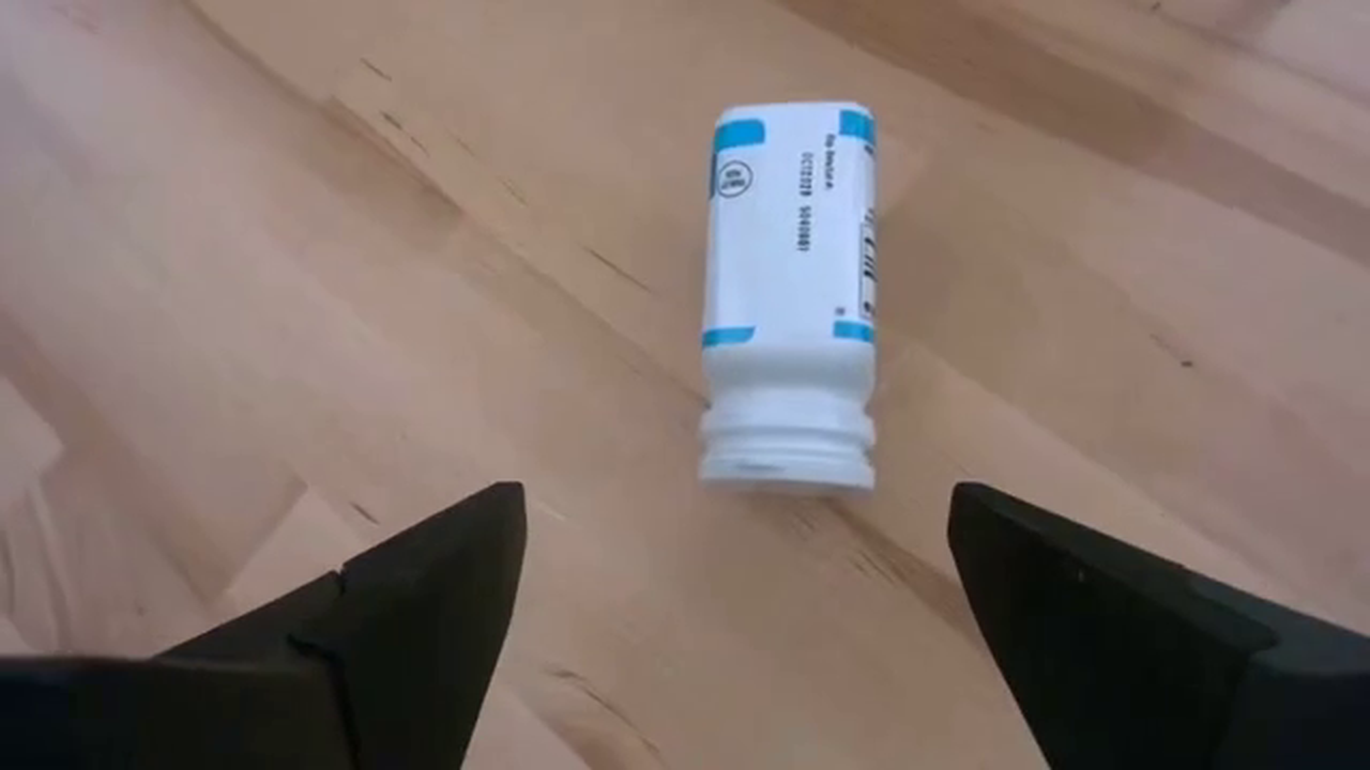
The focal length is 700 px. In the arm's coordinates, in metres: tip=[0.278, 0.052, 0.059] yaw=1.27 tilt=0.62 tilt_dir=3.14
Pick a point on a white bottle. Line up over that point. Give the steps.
White bottle: at (786, 428)
Going straight down, the gripper lands at: (778, 526)
Error right in the picture ≈ 0.005 m
Error up in the picture ≈ 0.017 m
Picture right, in the arm's axes = (cos(yaw), sin(yaw)) = (cos(1.27), sin(1.27)) = (0.296, 0.955)
Picture up, in the arm's axes = (-sin(yaw), cos(yaw)) = (-0.955, 0.296)
Move = error right * picture right + error up * picture up = 0.005 * (0.296, 0.955) + 0.017 * (-0.955, 0.296) = (-0.015, 0.010) m
Goal = tip + move = (0.278, 0.052) + (-0.015, 0.010) = (0.263, 0.062) m
Distance to move = sqrt((-0.015)^2 + 0.010^2) = 0.018 m
Lined up to begin with (within 0.02 m)? 0.018 < 0.02, so yes
